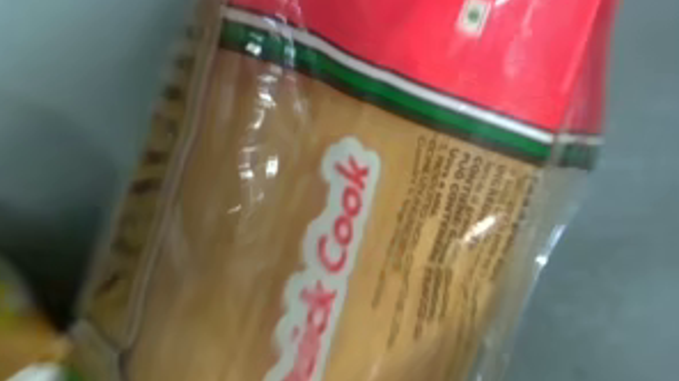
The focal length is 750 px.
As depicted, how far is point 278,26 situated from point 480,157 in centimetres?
3.3

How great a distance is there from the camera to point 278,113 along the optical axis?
0.10 metres

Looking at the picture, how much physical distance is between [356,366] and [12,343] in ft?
0.20

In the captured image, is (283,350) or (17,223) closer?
(283,350)

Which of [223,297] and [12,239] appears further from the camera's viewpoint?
[12,239]

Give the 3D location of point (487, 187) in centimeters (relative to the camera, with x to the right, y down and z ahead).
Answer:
(2.0, 0.0, 10.5)

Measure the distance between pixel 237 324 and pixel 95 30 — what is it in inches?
3.49

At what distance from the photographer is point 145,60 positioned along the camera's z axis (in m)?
0.16

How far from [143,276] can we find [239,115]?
0.03 metres

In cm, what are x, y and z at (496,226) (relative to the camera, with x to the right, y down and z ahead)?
(2.1, 0.5, 10.6)

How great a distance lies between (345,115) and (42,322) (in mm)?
70

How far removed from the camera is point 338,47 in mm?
101

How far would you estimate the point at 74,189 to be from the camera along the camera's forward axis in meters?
0.16

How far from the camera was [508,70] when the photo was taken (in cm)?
10.3

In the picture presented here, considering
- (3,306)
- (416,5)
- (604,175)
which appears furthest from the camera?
(604,175)

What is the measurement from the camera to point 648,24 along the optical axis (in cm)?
15.4

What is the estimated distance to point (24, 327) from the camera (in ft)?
0.42

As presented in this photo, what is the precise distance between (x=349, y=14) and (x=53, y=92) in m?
0.09

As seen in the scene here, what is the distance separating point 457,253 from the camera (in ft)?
0.35

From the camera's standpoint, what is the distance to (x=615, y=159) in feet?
0.51

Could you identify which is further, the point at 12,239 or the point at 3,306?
the point at 12,239

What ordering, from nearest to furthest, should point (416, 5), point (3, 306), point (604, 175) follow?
point (416, 5) < point (3, 306) < point (604, 175)

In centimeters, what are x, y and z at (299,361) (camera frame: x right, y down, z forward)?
(-0.6, 2.4, 10.7)
